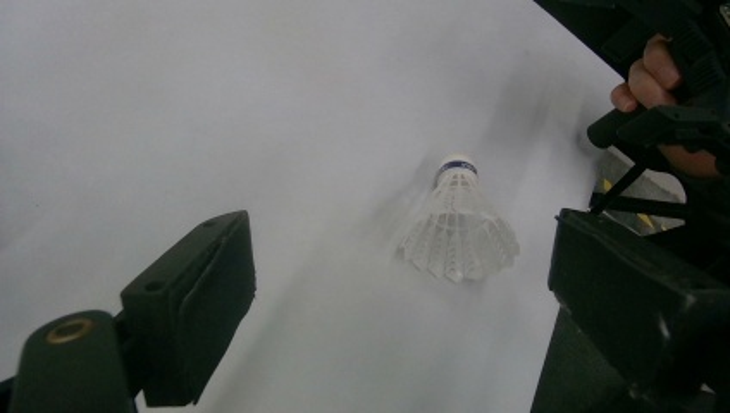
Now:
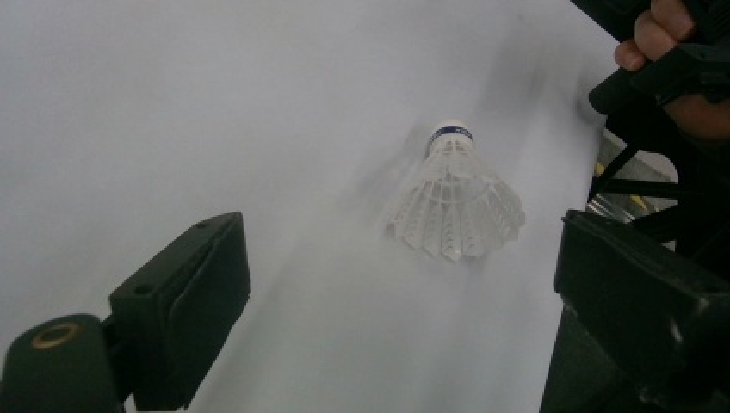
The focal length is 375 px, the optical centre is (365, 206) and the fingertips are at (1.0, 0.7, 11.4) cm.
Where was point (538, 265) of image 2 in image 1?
[530, 289]
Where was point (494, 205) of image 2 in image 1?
[493, 234]
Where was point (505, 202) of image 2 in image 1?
[502, 232]
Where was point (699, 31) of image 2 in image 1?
[685, 83]
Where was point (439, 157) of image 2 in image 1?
[446, 191]
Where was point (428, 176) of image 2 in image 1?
[435, 209]
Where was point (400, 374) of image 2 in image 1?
[401, 380]
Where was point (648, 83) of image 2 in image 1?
[631, 134]
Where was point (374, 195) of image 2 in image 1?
[385, 219]
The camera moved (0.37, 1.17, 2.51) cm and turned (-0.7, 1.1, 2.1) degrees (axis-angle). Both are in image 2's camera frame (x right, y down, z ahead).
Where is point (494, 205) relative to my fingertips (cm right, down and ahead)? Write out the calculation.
In image 1: (493, 234)
Lens distortion: small
With the camera's turn undone = (493, 234) rotated by (0.7, -1.1, -2.1) degrees = (486, 225)
Parallax in y = 225 − 205 = 20 px
Pixels from centre = 225 − 206 = 19 px
Depth = (focal length × move down − pixels from centre × move ahead) / parallax = (375 × 1.17 − 19 × 2.51) / 20 = (438.75 − 47.69) / 20 = 391.06 / 20 = 19.6 cm
Right of the camera = (x − centre x) × depth / focal length = (494 − 365) × 19.6 / 375 = 6.7 cm
Down from the camera = (y − centre y) × depth / focal length = (205 − 206) × 19.6 / 375 = -0.1 cm
Offset = (right, down, depth) − fingertips = (6.7, -0.1, 19.6) − (1.0, 0.7, 11.4) = (5.7, -0.8, 8.2) cm
Between the fingers? no
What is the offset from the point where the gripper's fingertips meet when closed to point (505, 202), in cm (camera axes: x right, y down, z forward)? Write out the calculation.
In image 1: (502, 232)
Lens distortion: small
With the camera's turn undone = (502, 232) rotated by (0.7, -1.1, -2.1) degrees = (495, 222)
Parallax in y = 222 − 202 = 20 px
Pixels from centre = 222 − 206 = 16 px
Depth = (focal length × move down − pixels from centre × move ahead) / parallax = (375 × 1.17 − 16 × 2.51) / 20 = (438.75 − 40.16) / 20 = 398.59 / 20 = 19.9 cm
Right of the camera = (x − centre x) × depth / focal length = (505 − 365) × 19.9 / 375 = 7.4 cm
Down from the camera = (y − centre y) × depth / focal length = (202 − 206) × 19.9 / 375 = -0.2 cm
Offset = (right, down, depth) − fingertips = (7.4, -0.2, 19.9) − (1.0, 0.7, 11.4) = (6.4, -0.9, 8.5) cm
Between the fingers? no
